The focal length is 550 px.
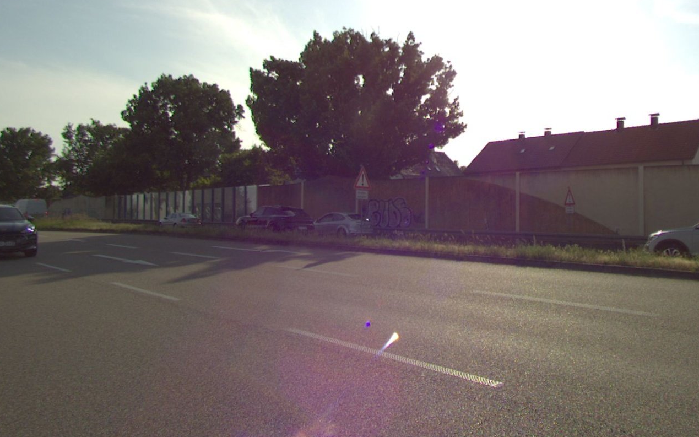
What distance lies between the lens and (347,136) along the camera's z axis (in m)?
36.8

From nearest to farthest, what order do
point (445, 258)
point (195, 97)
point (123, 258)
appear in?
1. point (445, 258)
2. point (123, 258)
3. point (195, 97)

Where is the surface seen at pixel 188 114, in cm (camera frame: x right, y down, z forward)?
(-1825, -1159, 6484)

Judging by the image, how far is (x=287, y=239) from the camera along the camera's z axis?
20607 mm

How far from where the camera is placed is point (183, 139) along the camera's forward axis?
6148 centimetres

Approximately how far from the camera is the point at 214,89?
6952 centimetres

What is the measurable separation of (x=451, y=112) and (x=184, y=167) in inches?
1418

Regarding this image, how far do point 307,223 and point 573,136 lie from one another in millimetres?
35681

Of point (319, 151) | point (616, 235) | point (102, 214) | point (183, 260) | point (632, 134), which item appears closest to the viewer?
point (183, 260)

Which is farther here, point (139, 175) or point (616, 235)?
point (139, 175)

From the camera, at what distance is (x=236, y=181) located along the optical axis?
54296mm

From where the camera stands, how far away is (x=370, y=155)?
38.0 m

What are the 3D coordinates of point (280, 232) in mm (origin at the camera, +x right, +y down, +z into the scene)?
(-2634, 520, 21851)

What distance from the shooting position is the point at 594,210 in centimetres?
2326

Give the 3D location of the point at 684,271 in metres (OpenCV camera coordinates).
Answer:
(6.57, 1.02, 10.19)

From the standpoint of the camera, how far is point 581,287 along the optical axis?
957 cm

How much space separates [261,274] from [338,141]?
2625cm

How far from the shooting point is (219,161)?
5670 centimetres

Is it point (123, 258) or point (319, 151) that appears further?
point (319, 151)

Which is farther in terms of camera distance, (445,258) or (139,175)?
(139,175)

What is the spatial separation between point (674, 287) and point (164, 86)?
6274 centimetres

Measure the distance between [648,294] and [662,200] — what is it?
48.8ft

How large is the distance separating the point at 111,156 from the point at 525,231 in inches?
2853
